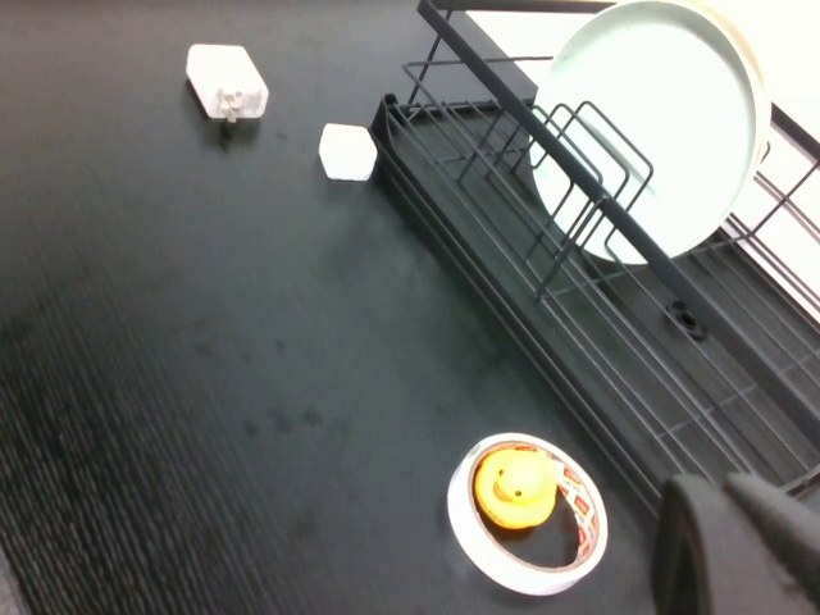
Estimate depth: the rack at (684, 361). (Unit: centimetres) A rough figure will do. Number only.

60

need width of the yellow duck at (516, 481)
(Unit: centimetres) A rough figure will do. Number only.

5

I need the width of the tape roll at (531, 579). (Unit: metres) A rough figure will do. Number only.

0.09

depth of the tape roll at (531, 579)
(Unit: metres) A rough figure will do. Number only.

0.43

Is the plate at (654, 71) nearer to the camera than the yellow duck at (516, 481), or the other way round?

yellow duck

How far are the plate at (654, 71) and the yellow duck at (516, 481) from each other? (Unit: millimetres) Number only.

348

